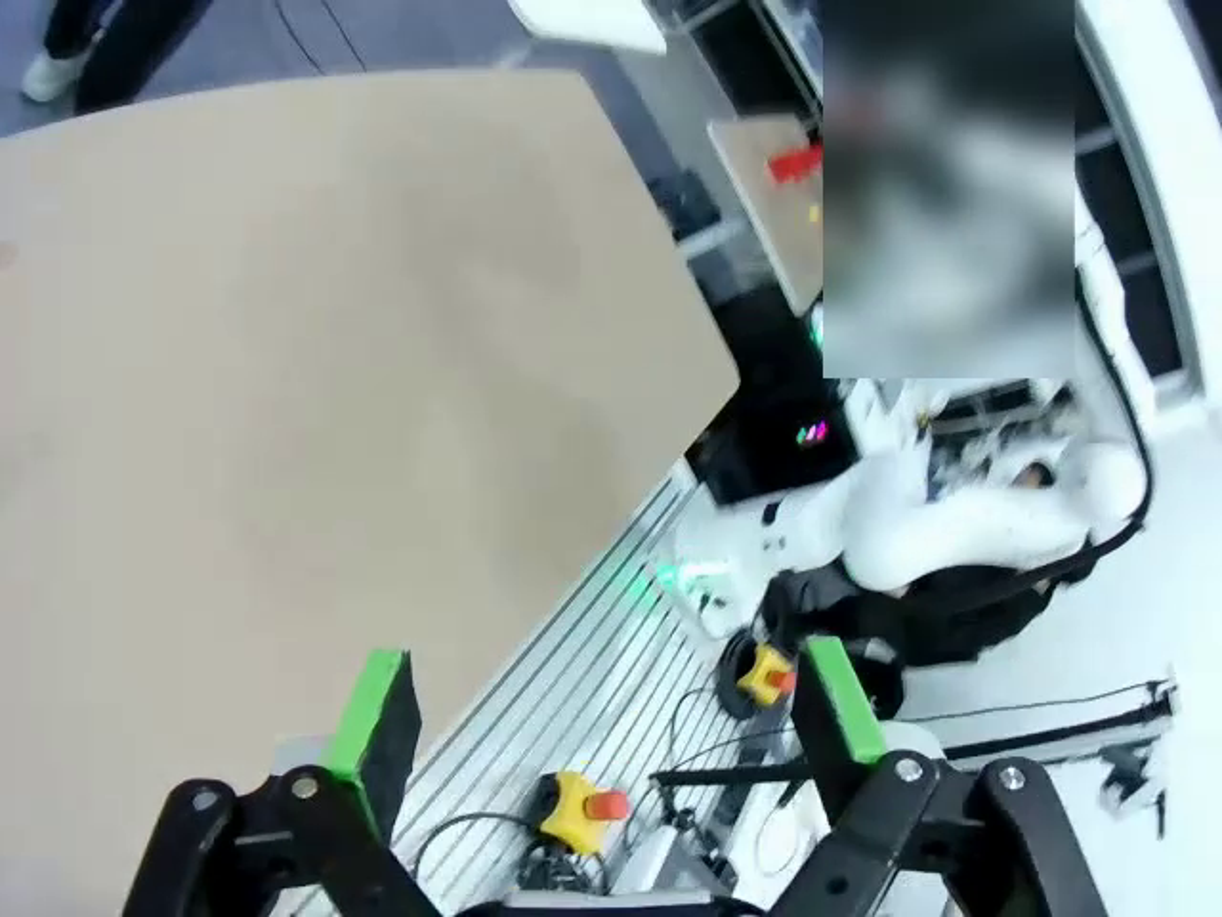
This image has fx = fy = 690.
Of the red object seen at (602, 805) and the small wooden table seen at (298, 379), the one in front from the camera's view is the small wooden table.
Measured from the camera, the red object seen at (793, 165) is 223.7 centimeters away.
